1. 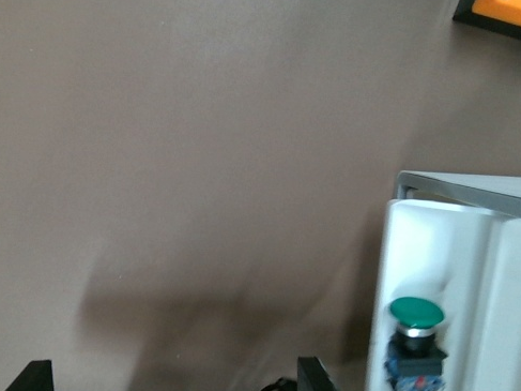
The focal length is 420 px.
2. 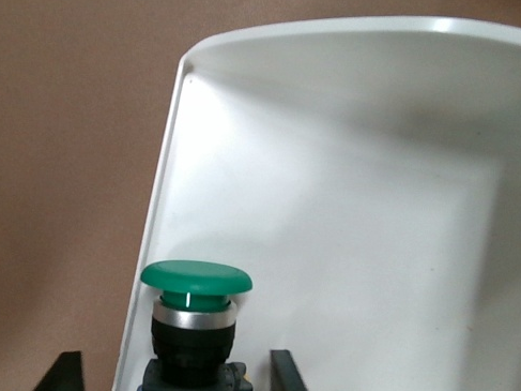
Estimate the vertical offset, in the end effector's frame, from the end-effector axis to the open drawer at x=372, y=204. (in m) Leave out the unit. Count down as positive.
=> -0.061
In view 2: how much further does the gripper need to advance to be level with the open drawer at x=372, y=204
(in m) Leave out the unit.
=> 0.034
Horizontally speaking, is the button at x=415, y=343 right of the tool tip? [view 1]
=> yes
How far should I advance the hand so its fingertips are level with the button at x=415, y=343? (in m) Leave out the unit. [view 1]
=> 0.169
